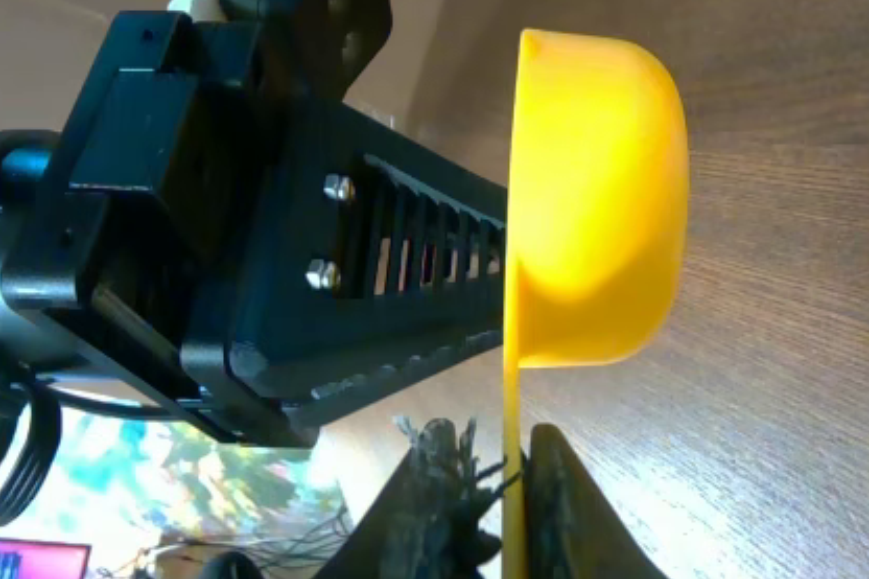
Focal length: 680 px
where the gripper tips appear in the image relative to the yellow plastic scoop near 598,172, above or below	Below
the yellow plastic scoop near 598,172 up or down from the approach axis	Up
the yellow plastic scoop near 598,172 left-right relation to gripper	Right
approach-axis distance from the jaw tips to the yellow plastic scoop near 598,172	0.029 metres
